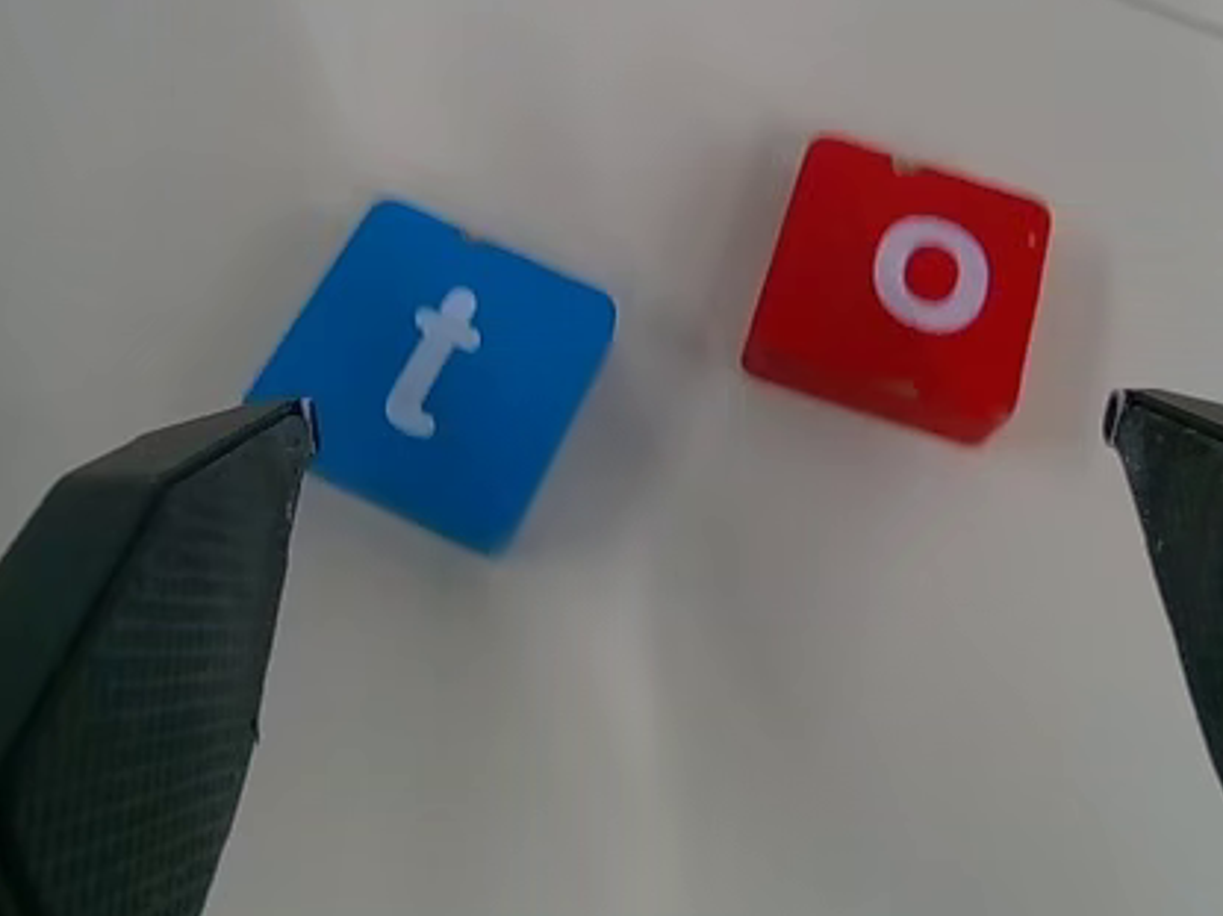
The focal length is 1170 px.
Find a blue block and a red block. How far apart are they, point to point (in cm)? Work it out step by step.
Blue block: at (446, 354), depth ≈ 14.9 cm
Red block: at (897, 304), depth ≈ 15.7 cm
Offset in the image plane ≈ 6.0 cm
Depth offset = 15.7 − 14.9 = 0.8 cm
Distance = √(offset in the image plane² + depth offset²) = √(6.0² + 0.8²) = 6.1 cm
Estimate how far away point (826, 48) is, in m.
0.192
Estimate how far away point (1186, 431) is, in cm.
9.3
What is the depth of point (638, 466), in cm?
15.7
